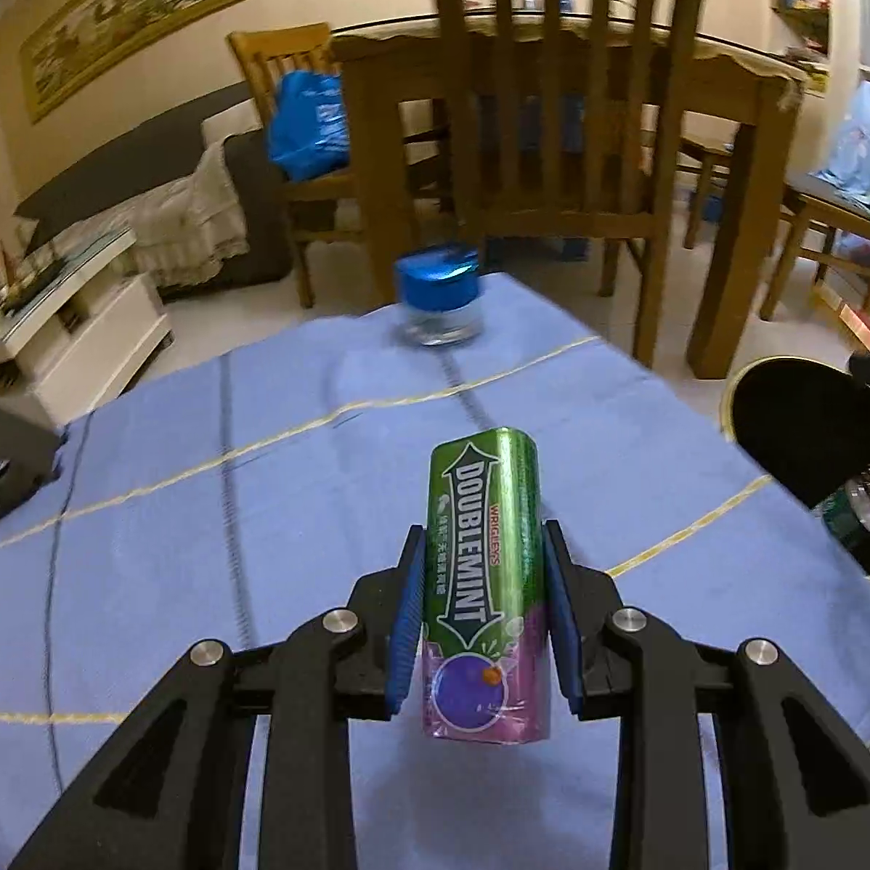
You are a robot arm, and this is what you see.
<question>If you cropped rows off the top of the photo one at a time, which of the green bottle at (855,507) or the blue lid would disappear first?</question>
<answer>the blue lid</answer>
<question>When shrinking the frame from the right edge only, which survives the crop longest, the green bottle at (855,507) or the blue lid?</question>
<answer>the blue lid</answer>
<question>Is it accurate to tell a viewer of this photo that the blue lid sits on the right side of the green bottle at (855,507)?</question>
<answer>no</answer>
